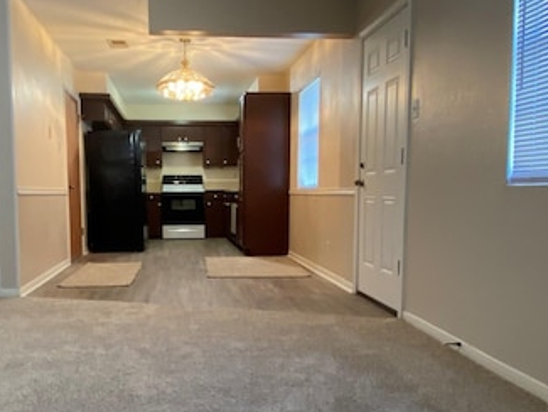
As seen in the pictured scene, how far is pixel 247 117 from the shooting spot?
19.4 ft

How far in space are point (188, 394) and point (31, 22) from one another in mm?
3714

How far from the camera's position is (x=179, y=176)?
28.1 ft

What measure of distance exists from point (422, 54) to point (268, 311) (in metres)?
1.83

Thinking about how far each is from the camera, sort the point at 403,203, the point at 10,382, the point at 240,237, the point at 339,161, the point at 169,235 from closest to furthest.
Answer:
the point at 10,382 → the point at 403,203 → the point at 339,161 → the point at 240,237 → the point at 169,235

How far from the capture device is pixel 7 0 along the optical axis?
348cm

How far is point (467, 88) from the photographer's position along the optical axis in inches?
96.9

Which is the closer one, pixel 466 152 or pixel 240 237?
pixel 466 152

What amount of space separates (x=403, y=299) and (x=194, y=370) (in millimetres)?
1571

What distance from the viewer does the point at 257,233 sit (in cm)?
612

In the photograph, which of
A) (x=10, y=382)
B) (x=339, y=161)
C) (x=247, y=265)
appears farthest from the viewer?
(x=247, y=265)

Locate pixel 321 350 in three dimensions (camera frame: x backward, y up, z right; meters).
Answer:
(-2.40, -0.74, 0.23)

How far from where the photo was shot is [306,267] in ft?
17.2

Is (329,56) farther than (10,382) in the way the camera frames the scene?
Yes

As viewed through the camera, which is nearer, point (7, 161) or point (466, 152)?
point (466, 152)

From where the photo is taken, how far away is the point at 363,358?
230 cm

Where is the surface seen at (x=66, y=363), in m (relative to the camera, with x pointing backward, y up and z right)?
(-2.07, -0.74, -0.98)

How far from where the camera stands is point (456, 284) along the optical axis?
2.51 m

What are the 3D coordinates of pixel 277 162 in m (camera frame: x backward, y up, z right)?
(-6.01, 0.52, 0.01)

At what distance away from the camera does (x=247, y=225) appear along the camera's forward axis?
20.0ft

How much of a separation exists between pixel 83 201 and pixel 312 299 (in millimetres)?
4127

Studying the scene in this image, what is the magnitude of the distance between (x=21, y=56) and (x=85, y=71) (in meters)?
2.45

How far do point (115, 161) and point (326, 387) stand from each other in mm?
5185
